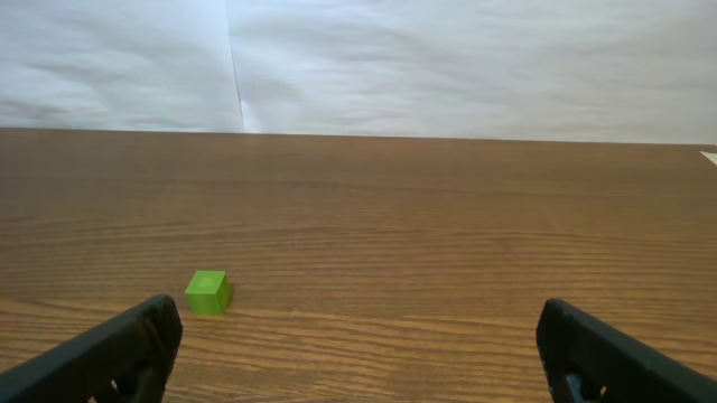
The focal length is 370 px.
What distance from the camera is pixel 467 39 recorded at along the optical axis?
548mm

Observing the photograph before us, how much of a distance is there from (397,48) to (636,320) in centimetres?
45.6

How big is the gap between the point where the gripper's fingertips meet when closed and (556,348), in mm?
50

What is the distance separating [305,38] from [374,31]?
10.6cm

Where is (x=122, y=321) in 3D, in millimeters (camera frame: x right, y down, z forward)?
(-51, 26, 80)

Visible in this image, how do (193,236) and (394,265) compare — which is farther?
(193,236)

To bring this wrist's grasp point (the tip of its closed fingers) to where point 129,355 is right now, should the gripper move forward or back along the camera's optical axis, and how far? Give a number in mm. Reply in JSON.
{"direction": "back", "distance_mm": 22}

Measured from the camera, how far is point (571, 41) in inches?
21.31

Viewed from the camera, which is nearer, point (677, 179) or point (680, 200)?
point (680, 200)

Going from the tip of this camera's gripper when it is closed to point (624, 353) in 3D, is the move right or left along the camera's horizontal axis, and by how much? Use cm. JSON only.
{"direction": "right", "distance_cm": 5.1}

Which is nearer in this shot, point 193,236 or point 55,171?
point 193,236

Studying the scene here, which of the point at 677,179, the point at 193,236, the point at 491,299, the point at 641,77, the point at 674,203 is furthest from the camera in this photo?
the point at 641,77

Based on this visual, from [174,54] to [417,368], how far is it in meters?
0.583

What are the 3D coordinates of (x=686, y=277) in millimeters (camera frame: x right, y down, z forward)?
(319, 69, 352)

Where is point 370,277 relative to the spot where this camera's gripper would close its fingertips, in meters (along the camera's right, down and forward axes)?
(0.013, 0.038, 0.251)

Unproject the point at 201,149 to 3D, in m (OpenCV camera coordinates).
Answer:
(-0.251, -0.091, 0.591)

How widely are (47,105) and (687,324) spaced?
3.046 feet

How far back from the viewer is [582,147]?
0.607 metres

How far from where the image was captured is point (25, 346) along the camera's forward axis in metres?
0.284

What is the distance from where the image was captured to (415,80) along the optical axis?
0.585 metres

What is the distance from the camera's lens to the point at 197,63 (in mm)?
586

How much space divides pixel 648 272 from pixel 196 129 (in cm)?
67.3

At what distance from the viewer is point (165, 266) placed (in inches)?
14.33

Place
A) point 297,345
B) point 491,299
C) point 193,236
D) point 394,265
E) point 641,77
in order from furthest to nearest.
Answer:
point 641,77 > point 193,236 > point 394,265 > point 491,299 > point 297,345

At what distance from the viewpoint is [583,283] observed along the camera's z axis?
34.3 centimetres

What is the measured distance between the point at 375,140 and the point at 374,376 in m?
0.431

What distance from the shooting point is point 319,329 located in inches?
11.75
